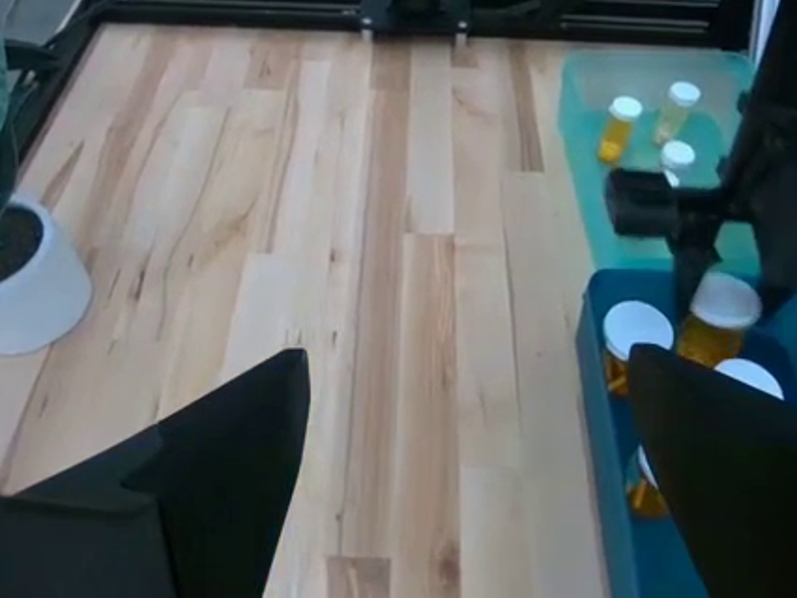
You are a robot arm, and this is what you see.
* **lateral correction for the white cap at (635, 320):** right
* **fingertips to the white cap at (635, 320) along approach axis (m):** 0.278
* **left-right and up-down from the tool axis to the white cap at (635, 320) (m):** right: 0.141, then down: 0.119
